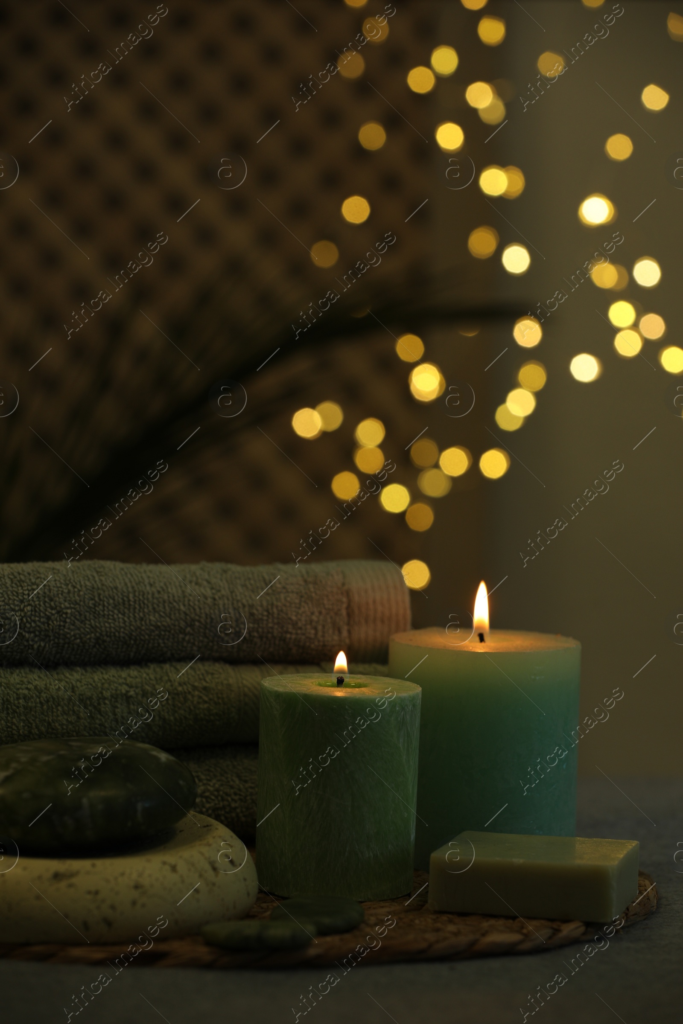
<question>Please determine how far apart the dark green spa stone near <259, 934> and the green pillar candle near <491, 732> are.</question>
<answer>0.136 m</answer>
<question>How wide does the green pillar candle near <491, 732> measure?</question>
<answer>0.077 m</answer>
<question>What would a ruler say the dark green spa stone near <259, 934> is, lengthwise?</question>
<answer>0.036 m</answer>
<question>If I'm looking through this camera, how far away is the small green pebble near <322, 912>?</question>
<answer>0.499 m</answer>
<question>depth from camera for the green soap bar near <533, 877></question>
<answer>0.515 m</answer>
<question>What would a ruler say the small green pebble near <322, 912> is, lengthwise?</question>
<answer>0.030 m</answer>
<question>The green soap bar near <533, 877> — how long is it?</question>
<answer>0.071 m</answer>
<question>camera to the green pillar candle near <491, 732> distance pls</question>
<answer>0.570 m</answer>
